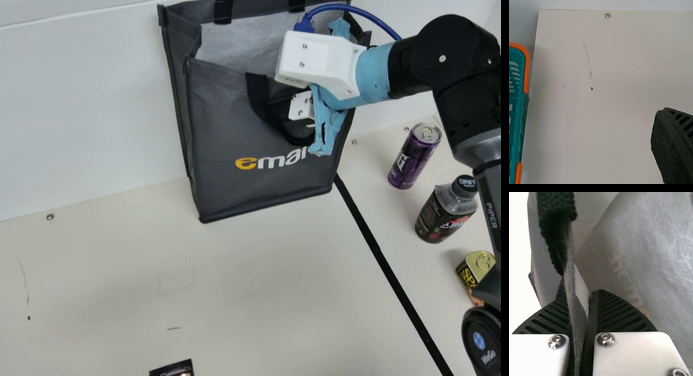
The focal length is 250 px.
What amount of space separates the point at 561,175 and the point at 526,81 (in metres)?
0.183

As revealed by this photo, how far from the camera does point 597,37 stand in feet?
1.917

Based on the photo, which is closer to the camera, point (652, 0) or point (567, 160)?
point (567, 160)

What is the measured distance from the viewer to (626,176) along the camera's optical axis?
438 millimetres

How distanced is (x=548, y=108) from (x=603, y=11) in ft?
0.970

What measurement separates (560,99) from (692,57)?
0.313m

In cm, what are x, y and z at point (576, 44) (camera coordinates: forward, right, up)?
(57.0, -5.8, 11.1)

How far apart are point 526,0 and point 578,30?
149mm

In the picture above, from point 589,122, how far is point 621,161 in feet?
0.311

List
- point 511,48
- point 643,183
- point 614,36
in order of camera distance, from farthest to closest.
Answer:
point 614,36
point 511,48
point 643,183

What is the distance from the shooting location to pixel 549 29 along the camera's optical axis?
586 mm

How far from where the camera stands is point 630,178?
43.8 cm

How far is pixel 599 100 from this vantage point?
19.91 inches

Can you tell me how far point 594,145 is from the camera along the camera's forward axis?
0.460m

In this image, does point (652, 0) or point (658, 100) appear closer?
point (658, 100)

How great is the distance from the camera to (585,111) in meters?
0.491

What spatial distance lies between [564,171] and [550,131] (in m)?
0.080

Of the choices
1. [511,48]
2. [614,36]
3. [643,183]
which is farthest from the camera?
[614,36]

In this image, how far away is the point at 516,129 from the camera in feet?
1.278

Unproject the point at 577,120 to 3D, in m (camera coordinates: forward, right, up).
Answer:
(0.481, -0.046, -0.057)

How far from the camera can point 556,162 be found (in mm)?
439

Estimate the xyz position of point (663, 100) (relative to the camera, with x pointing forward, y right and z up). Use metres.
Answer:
(0.516, 0.127, -0.017)

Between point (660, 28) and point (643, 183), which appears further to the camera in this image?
point (660, 28)
